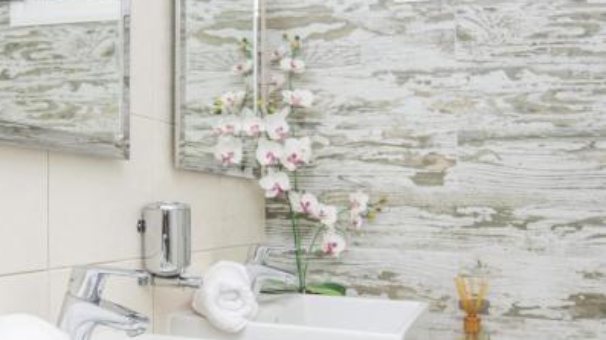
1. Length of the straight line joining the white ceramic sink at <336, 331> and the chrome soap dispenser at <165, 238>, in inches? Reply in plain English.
The vector from the white ceramic sink at <336, 331> to the chrome soap dispenser at <165, 238> has a length of 11.6 inches.
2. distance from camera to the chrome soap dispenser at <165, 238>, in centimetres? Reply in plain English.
Along the camera's viewing axis, the chrome soap dispenser at <165, 238> is 166.7 centimetres out.
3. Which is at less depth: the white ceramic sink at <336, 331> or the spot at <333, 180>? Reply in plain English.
The white ceramic sink at <336, 331> and the spot at <333, 180> differ in depth, and the closer of them is the white ceramic sink at <336, 331>.
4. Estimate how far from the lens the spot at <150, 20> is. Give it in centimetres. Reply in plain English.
The spot at <150, 20> has a depth from the camera of 177.0 centimetres.
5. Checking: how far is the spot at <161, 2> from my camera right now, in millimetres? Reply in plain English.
The spot at <161, 2> is at a depth of 1816 millimetres.
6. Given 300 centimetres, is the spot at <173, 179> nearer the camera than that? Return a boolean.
true
